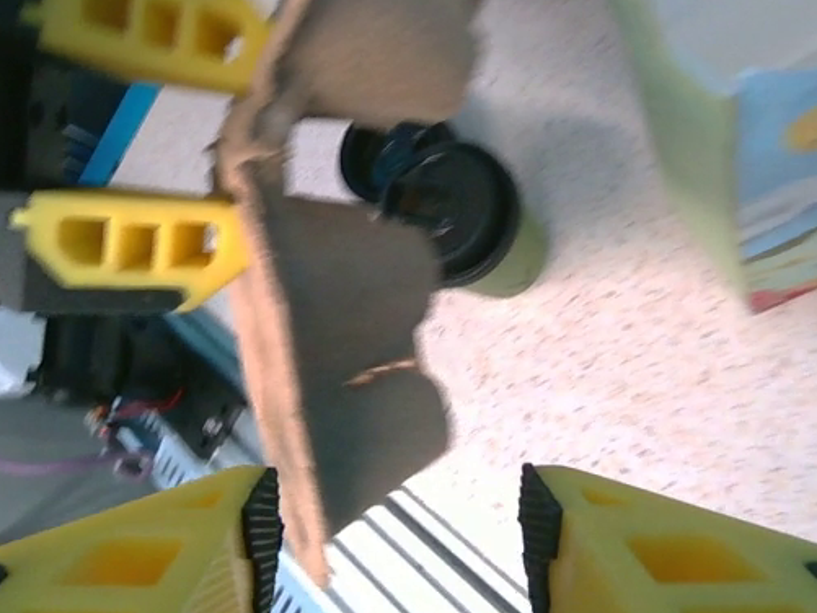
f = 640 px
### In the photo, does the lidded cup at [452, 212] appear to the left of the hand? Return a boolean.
False

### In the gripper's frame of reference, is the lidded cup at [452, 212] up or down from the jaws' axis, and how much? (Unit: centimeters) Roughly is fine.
6 cm down.

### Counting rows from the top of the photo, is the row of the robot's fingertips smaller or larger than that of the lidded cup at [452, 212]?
Larger.

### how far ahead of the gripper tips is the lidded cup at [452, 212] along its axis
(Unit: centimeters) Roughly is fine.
26 cm.

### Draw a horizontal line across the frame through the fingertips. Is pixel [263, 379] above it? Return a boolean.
True.

